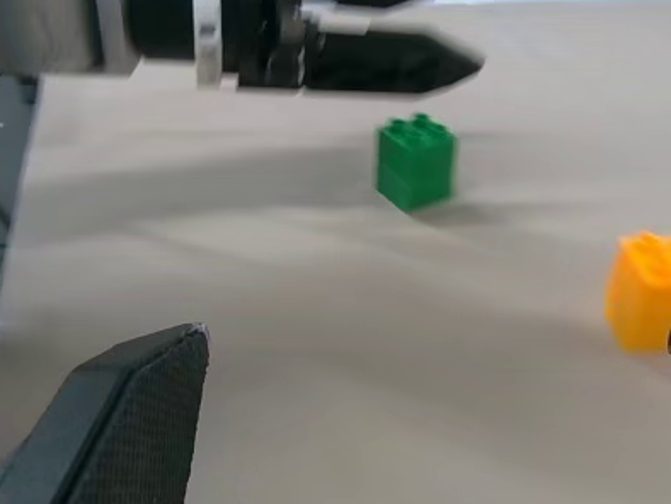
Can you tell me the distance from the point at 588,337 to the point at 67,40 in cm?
23.6

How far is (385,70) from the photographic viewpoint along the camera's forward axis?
303 mm

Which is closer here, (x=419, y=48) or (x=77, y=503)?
(x=77, y=503)

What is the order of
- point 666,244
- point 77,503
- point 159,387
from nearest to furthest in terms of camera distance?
point 77,503 → point 159,387 → point 666,244

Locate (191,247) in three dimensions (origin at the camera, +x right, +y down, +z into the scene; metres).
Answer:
(-0.066, -0.002, 0.315)

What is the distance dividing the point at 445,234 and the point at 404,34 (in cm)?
9.5

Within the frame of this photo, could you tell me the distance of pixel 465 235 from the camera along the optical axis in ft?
1.080

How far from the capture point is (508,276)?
11.90 inches

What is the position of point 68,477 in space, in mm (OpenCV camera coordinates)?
(-24, 20, 61)

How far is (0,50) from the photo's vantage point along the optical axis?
0.259 meters

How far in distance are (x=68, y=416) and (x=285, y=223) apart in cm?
26.7

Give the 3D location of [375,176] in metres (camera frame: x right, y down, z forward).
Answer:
(0.023, -0.042, 0.378)

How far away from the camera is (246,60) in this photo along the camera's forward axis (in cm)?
27.7

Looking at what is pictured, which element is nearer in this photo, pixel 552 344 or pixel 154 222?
pixel 552 344

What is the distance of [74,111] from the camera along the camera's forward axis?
17.39 inches

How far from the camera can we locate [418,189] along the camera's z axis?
0.342 m

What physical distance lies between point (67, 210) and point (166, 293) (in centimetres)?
9.1

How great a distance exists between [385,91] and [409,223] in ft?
0.218

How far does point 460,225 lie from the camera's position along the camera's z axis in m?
0.337

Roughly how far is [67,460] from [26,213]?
308 millimetres

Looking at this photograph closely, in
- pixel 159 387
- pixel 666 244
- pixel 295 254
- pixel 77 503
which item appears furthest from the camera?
pixel 295 254

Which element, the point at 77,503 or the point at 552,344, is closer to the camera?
the point at 77,503

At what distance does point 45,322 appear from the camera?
0.275m
